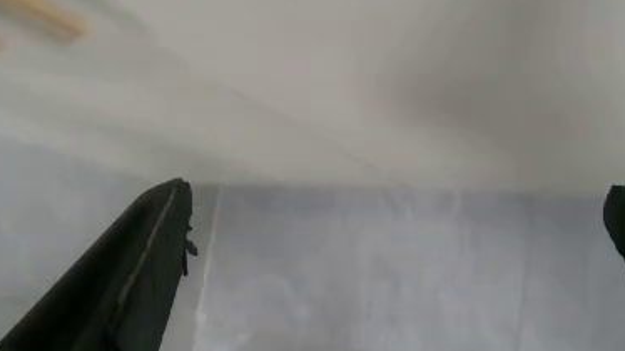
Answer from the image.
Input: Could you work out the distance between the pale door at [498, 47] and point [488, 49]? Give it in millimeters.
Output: 6mm
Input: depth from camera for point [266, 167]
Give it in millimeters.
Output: 681mm
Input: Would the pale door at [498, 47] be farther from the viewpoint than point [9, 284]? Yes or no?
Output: no
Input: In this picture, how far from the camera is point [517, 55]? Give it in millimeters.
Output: 288mm
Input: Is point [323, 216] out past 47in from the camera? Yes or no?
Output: no
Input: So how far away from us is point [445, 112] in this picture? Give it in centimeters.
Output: 38.6cm
